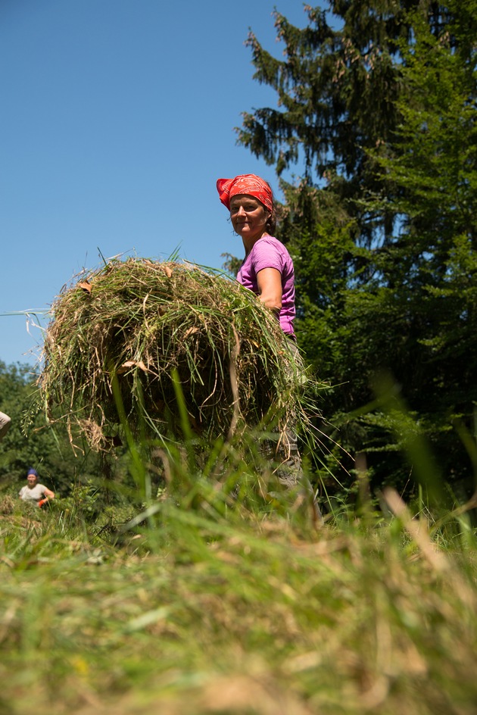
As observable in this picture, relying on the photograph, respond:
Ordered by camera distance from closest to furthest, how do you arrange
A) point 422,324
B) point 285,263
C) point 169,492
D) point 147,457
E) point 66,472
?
point 169,492
point 147,457
point 285,263
point 422,324
point 66,472

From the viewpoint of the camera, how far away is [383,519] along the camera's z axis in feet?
7.46

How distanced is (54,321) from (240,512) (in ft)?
5.20

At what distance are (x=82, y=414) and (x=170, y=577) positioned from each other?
177cm

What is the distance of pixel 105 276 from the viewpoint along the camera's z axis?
305 cm

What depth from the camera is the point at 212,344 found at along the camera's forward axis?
279 cm

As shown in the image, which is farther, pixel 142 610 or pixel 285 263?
pixel 285 263

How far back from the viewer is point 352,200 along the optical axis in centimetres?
1727

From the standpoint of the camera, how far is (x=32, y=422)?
3.19m

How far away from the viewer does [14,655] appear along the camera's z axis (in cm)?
115

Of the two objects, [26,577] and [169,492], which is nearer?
[26,577]

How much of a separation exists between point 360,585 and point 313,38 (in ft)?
71.4

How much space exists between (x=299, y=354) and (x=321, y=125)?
18715 mm

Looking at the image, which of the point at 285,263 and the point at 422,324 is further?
the point at 422,324

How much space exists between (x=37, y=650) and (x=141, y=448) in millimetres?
1580

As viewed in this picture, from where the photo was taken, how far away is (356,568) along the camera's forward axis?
1.28 m

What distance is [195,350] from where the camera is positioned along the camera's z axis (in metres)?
2.85

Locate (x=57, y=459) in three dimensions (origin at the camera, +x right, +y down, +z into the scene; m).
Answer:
(-9.13, 5.12, 32.97)

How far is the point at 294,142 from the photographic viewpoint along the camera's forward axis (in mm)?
20375

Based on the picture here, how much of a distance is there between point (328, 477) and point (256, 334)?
13.2 m

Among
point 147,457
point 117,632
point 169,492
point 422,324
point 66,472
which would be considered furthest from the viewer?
point 66,472

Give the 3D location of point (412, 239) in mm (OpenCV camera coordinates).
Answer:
(4289, -2906, 16172)

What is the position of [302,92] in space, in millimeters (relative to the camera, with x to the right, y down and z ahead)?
(1993, -8242, 20406)
